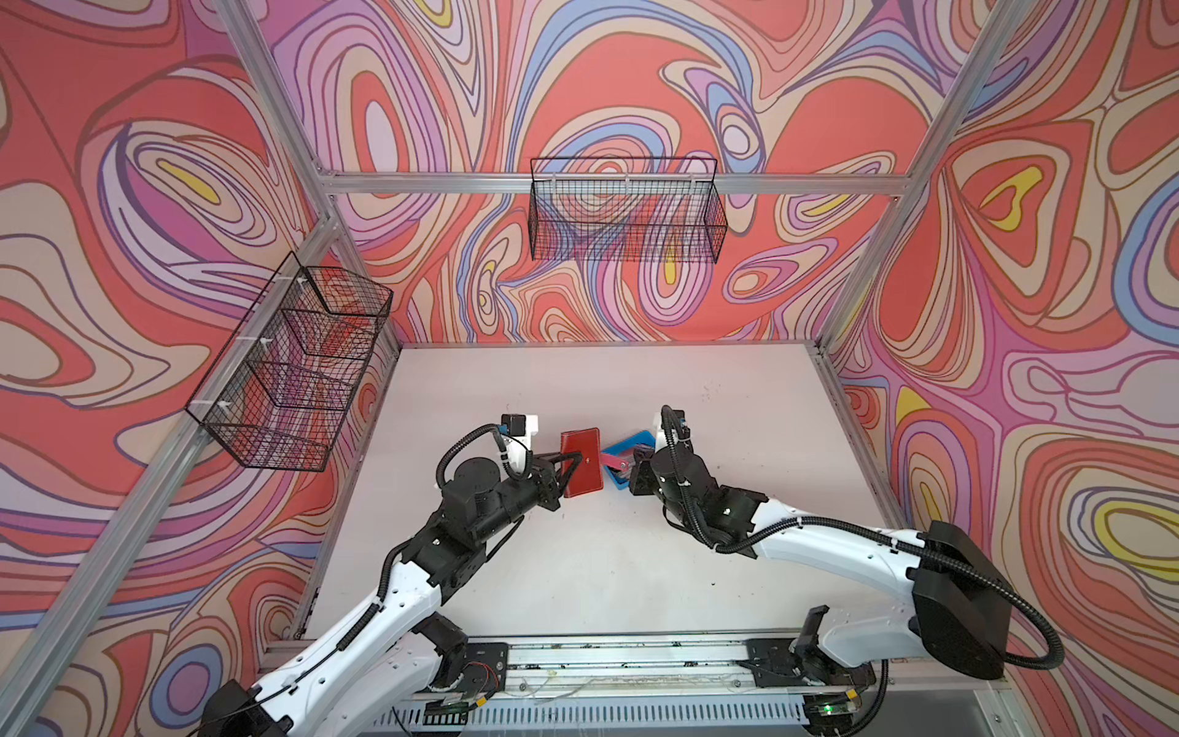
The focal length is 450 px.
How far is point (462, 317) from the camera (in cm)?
121.7
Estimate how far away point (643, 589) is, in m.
0.824
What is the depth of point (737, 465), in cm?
100.0
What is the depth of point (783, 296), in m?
1.179
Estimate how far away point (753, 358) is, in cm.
128.0
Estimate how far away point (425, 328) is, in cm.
123.7
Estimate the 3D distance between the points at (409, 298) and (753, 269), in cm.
87.6
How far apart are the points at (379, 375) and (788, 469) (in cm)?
105.0
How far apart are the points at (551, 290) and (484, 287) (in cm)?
16.9
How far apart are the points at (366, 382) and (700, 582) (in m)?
0.908
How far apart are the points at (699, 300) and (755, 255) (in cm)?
17.3
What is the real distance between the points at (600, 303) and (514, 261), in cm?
24.7
